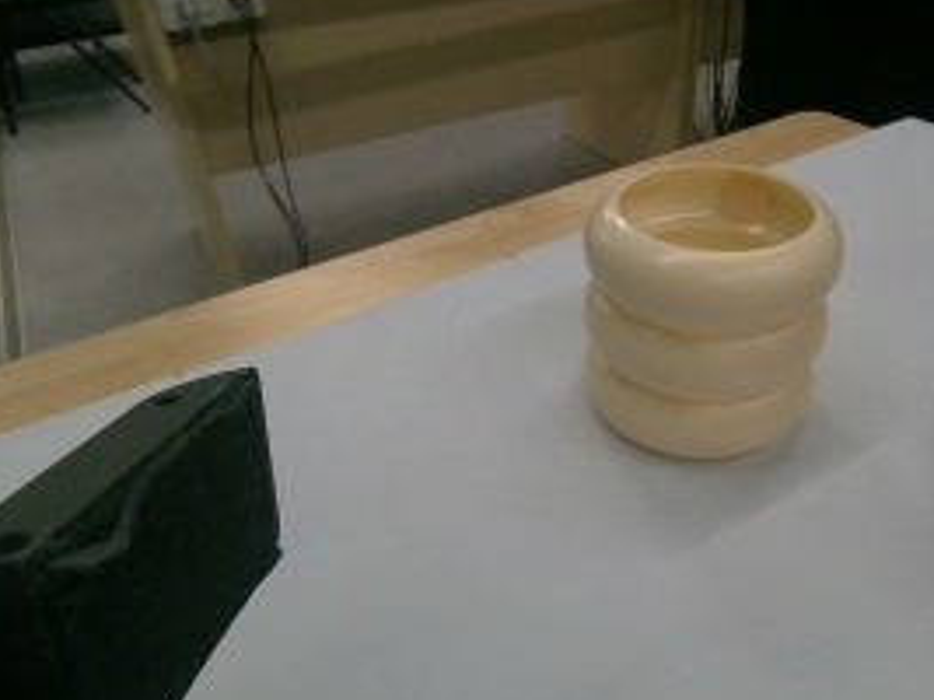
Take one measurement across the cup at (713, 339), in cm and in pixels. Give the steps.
True span ≈ 12.8 cm
Edge pixels: (713, 162), (713, 456)
Span in the image = 456 - 162 = 294 px
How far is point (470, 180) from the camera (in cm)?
210.8
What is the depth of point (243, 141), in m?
1.445
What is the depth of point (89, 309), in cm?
176.7
